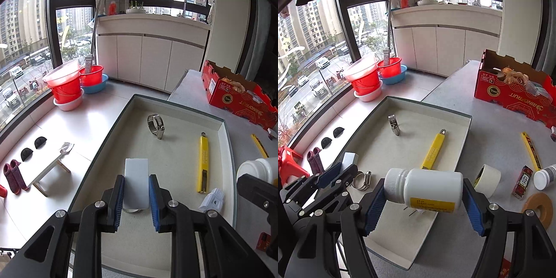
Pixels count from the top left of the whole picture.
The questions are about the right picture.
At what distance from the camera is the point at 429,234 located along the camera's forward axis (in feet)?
0.54

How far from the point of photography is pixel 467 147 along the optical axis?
245mm

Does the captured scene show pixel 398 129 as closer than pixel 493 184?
No

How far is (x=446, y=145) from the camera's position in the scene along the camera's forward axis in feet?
0.81

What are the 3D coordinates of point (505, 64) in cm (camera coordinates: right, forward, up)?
(33.4, 36.6, 29.5)

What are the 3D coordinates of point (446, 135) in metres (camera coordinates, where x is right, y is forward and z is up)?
(0.059, 0.262, 0.007)

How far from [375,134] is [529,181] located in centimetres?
34.4

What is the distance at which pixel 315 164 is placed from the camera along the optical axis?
2.725 ft

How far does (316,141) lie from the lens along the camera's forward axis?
1.10 meters

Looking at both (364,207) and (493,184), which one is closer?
(364,207)

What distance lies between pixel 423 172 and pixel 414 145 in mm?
154

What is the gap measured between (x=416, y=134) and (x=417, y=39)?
1.32 m

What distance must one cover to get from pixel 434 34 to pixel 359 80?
82.7 cm

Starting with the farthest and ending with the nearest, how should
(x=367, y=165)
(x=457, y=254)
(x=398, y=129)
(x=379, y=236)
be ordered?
(x=398, y=129) > (x=367, y=165) > (x=379, y=236) > (x=457, y=254)

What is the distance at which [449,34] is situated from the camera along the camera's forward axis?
87.3 cm

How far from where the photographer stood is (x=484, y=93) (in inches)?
11.90

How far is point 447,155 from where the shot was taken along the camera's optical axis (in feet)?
0.77

